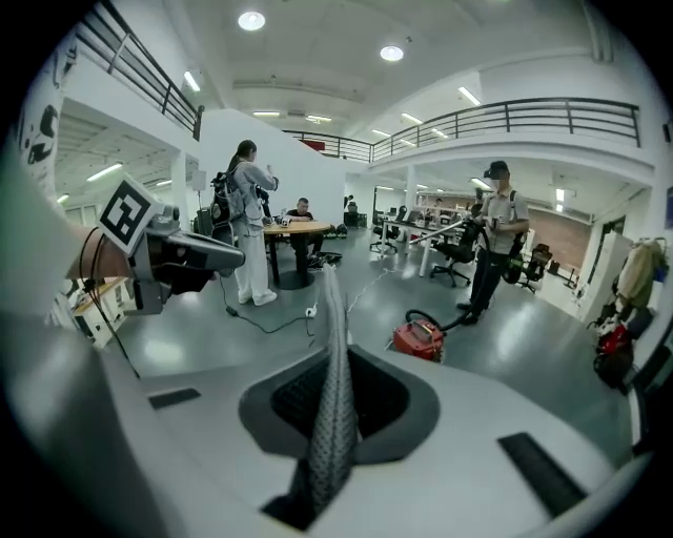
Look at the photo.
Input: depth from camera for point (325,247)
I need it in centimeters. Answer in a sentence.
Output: Along the camera's viewing axis, point (325,247) is 374.4 centimeters out.
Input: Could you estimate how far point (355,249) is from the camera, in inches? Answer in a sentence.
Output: From the lens, point (355,249) is about 145.5 inches away.
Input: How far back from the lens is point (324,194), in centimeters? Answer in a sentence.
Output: Point (324,194) sits 417.5 centimeters from the camera.
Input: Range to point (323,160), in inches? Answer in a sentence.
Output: From the viewpoint of this photo, point (323,160) is 154.2 inches away.
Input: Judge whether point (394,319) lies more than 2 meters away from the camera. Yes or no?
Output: no
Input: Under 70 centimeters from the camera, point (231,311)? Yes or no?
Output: no
